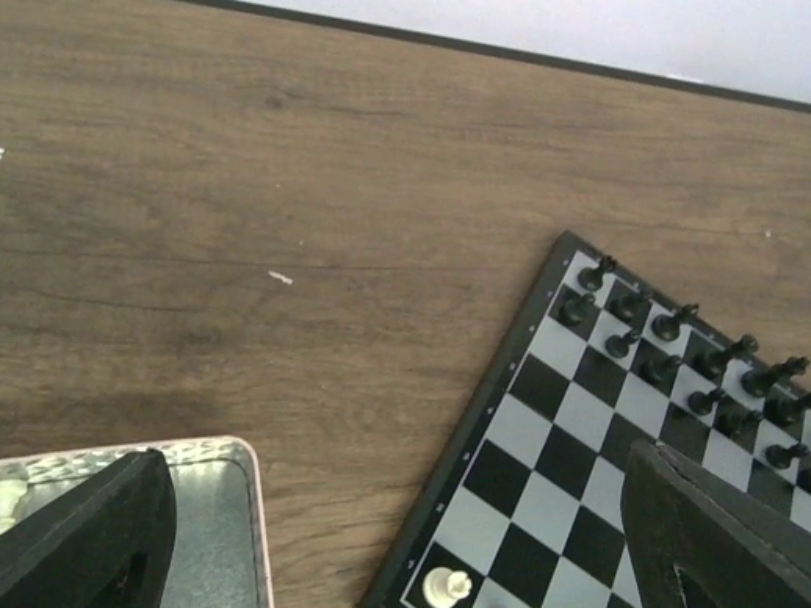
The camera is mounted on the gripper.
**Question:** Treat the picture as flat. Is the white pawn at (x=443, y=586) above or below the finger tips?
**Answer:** below

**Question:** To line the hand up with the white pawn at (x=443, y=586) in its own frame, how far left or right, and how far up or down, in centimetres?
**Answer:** right by 2.2 cm, then down by 18.8 cm

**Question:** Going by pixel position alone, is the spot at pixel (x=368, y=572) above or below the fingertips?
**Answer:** below

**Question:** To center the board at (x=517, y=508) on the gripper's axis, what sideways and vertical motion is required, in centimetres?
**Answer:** right by 6.4 cm, then down by 18.5 cm

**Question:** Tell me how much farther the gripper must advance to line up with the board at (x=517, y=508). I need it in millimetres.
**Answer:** 169 mm

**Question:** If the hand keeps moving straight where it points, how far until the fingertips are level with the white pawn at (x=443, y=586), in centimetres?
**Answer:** 12.5 cm

